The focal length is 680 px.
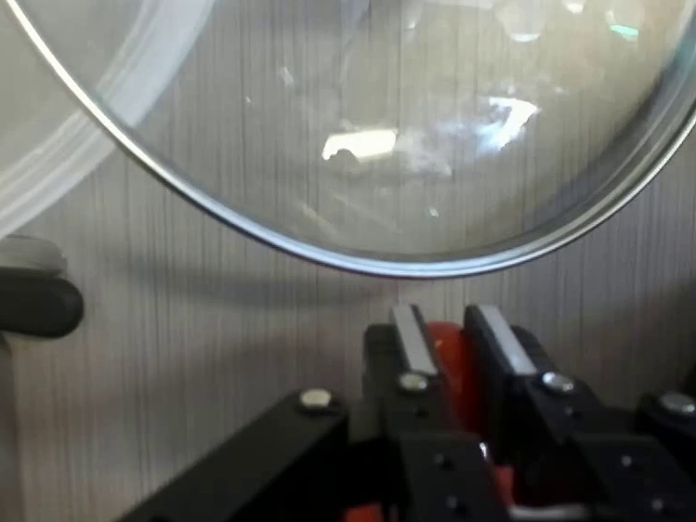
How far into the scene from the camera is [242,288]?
9.20 inches

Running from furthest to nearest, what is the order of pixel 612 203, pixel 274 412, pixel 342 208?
pixel 342 208
pixel 612 203
pixel 274 412

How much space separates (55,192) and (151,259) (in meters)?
0.065

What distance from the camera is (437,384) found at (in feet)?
0.425

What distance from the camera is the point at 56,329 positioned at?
218mm

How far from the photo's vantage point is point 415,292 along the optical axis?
239 millimetres

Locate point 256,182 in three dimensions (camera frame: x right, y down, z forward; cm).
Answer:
(-3.1, -2.7, 23.0)

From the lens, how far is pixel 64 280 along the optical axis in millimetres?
221

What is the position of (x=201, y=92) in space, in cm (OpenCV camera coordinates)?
(-4.9, -5.6, 22.6)

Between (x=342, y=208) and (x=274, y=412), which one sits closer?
(x=274, y=412)

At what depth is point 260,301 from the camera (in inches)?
9.23

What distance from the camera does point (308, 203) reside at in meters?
0.233

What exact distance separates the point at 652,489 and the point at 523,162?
0.160 metres

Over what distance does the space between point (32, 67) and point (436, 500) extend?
0.198 meters

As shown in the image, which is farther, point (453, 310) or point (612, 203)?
point (453, 310)

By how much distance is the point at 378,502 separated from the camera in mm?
124

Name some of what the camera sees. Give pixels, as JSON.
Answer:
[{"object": "clear plastic container", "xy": [28, 213]}, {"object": "glass lid", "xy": [411, 269]}, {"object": "handle", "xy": [458, 374]}]

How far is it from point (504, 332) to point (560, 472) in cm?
4.7
